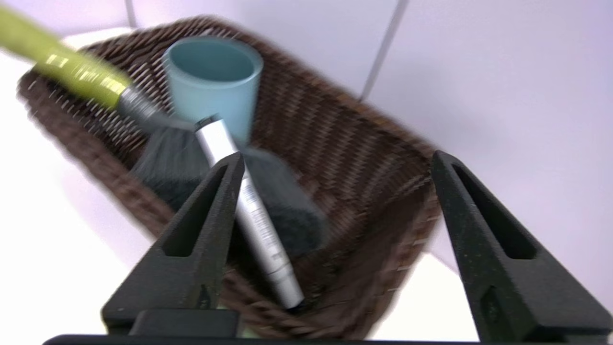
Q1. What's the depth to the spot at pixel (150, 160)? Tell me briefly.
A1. Around 20.1 cm.

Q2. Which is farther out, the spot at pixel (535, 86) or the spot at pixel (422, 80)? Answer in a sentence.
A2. The farther one is the spot at pixel (422, 80).

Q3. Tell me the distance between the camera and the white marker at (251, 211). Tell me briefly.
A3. Around 20.6 cm.

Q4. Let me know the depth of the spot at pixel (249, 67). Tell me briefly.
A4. 26.5 cm.

